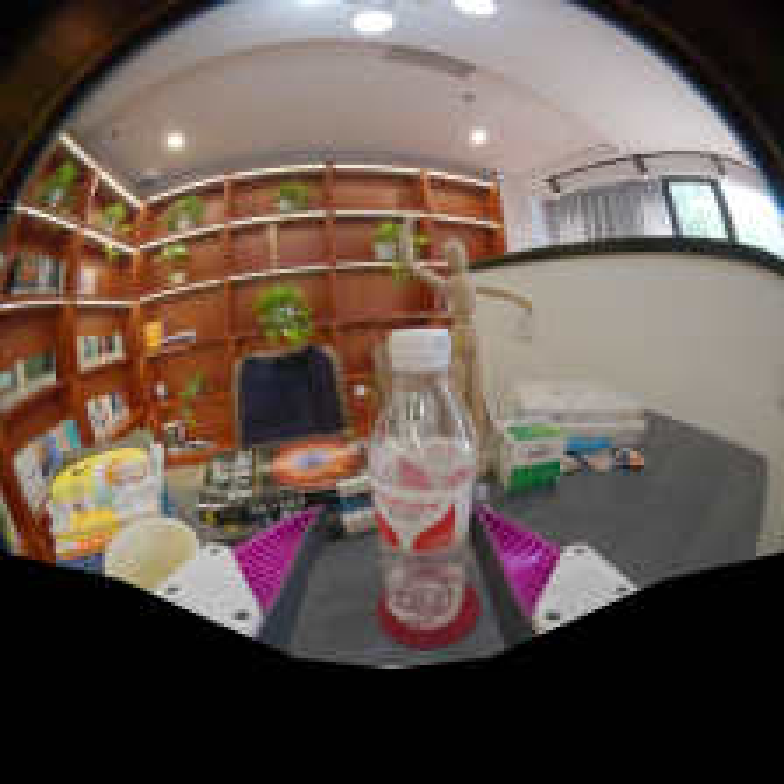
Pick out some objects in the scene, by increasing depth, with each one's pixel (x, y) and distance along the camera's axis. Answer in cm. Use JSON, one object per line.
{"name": "clear plastic bottle", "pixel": [421, 449], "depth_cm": 14.2}
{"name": "red round coaster", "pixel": [453, 631], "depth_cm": 18.0}
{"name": "green and white box", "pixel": [530, 449], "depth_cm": 34.9}
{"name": "book", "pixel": [292, 477], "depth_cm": 35.5}
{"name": "wooden mannequin figure", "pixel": [460, 288], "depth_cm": 36.4}
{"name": "book", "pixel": [558, 400], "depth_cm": 46.3}
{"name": "green potted plant", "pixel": [187, 211], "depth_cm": 155.9}
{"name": "green potted plant", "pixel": [176, 253], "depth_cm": 165.1}
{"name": "book", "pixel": [152, 330], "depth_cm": 178.8}
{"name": "green potted plant", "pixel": [288, 197], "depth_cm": 182.0}
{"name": "green potted plant", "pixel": [285, 313], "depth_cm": 194.9}
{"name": "green potted plant", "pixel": [194, 386], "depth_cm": 200.2}
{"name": "green potted plant", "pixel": [386, 239], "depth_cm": 207.6}

